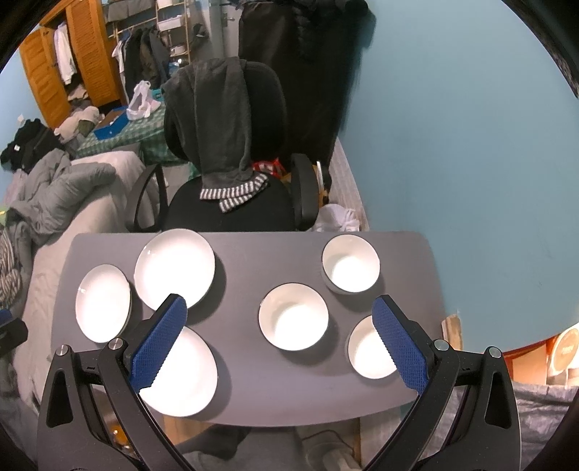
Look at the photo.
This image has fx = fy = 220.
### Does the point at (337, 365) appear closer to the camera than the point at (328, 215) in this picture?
yes

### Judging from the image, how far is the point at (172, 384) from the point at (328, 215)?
80.9 cm

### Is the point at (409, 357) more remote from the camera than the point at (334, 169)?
no

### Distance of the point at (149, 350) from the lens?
6.6 cm

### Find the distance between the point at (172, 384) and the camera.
29.7 cm

